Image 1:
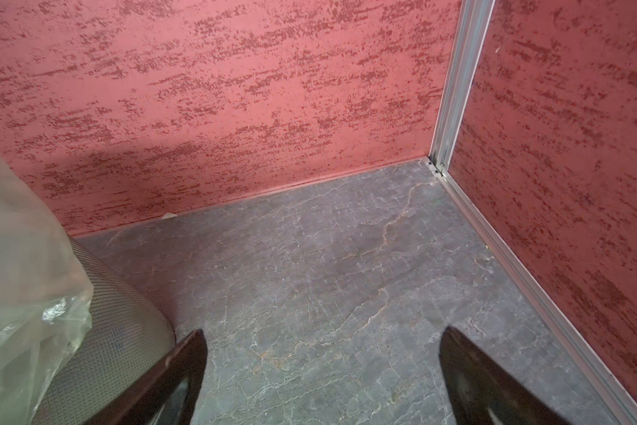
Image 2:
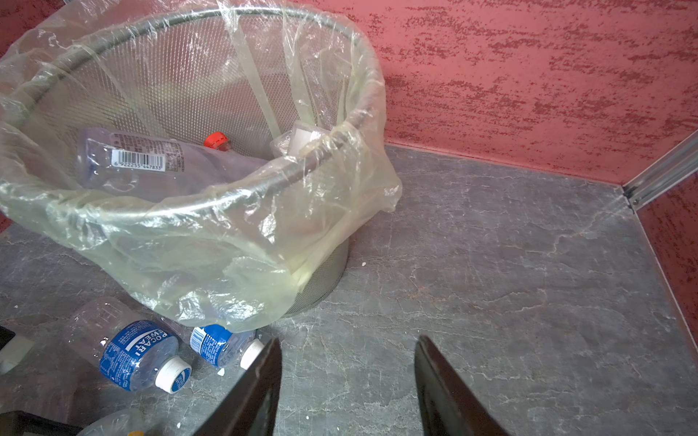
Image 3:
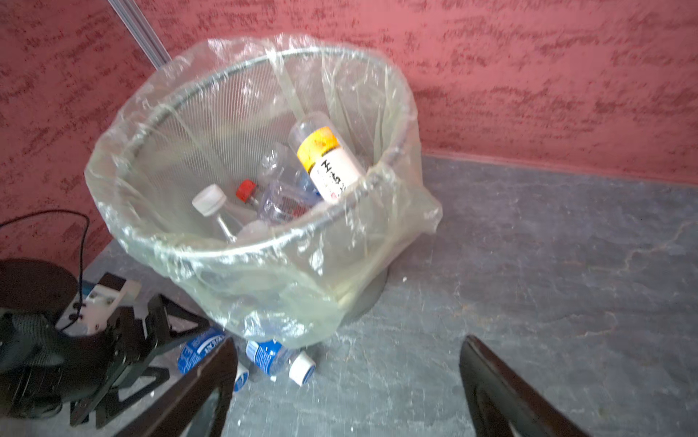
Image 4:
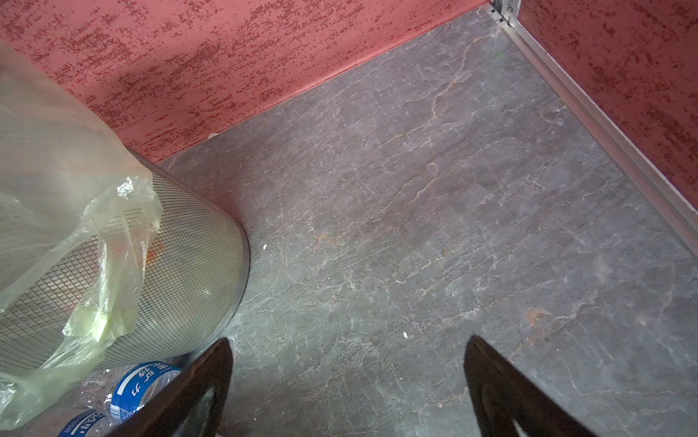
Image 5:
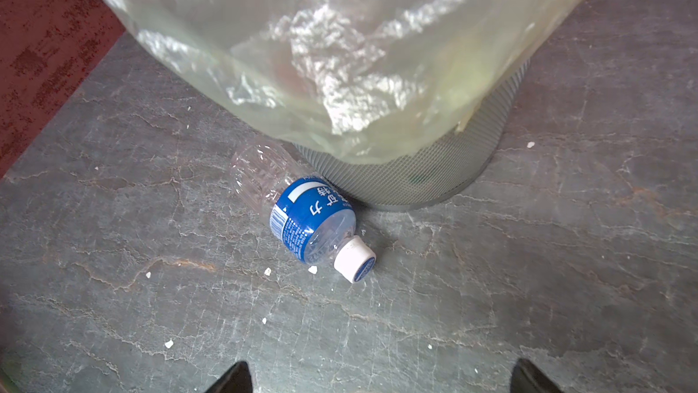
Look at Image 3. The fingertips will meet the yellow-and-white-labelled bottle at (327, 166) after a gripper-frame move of 0.6 inches left, 0.3 inches up and 7.8 inches forward.
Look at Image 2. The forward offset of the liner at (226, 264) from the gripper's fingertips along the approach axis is 2.2 inches.
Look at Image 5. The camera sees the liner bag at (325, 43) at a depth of 3.2 inches.
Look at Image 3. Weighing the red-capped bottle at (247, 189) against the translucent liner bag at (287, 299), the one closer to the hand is the translucent liner bag.
